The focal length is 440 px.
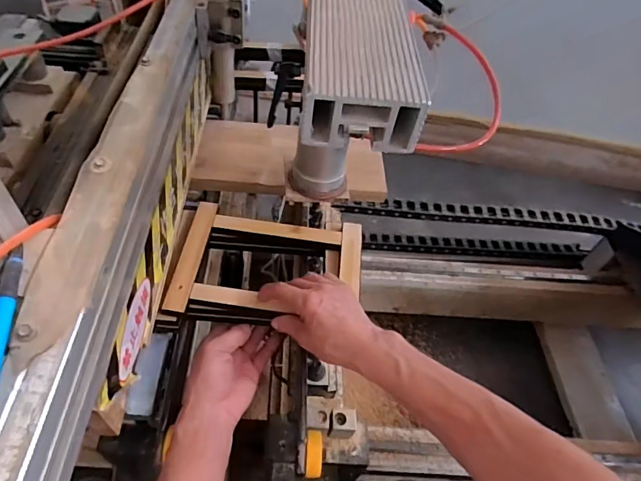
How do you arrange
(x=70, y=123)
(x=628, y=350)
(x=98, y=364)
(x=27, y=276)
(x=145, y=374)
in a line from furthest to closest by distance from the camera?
(x=628, y=350) > (x=70, y=123) > (x=145, y=374) > (x=98, y=364) > (x=27, y=276)

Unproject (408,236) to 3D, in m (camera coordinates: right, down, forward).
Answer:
(0.362, -0.017, 1.880)

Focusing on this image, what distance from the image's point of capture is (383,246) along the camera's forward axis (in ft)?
6.146

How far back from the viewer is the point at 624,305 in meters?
1.631

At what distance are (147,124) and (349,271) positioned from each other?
0.997 ft

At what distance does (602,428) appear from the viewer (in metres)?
1.501

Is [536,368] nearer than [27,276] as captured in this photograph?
No

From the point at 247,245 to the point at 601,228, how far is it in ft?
5.357

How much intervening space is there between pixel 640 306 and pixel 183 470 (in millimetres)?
1739

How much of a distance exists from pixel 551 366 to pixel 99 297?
1.765 metres

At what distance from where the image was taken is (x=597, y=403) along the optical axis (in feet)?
5.133

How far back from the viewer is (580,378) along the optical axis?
162.2 cm

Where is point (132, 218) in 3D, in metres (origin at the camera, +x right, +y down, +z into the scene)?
(-0.168, -0.020, 0.381)

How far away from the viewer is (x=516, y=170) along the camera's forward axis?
2372 millimetres

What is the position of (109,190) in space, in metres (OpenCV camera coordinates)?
(-0.169, -0.040, 0.342)

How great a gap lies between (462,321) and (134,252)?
1.554 meters

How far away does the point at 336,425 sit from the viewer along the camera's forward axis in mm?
540

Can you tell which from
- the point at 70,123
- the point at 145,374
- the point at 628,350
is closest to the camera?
the point at 145,374

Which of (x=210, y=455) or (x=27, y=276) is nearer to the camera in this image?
(x=27, y=276)

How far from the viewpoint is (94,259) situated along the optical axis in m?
0.306

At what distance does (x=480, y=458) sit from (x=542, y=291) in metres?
1.462

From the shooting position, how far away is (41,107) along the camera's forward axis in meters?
0.697

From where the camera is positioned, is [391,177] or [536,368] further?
[391,177]
